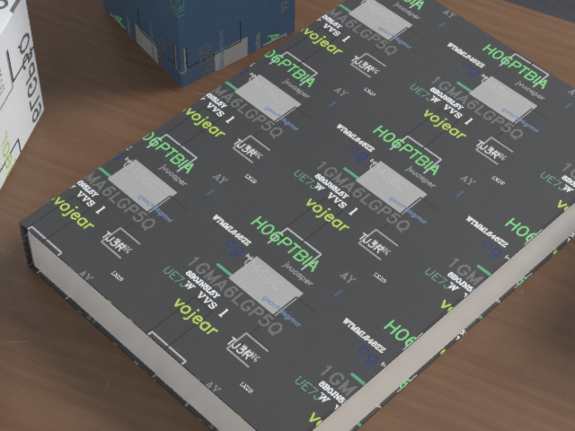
Depth reading at the point at x=517, y=224, in m?
0.610 m.

From the camera, how far is the point at x=408, y=181, in m?
0.625 m.

Tell me if the point at x=306, y=85 is beyond 1.5 m from the camera. Write 1 for yes and 0 for no.
0

distance the point at x=22, y=66 and the point at x=354, y=292
Use m.
0.192 m.

The point at x=354, y=292 is how far from the camera, in m?
0.585 m.

i need the depth for the point at x=177, y=180
Use m.
0.624 m.

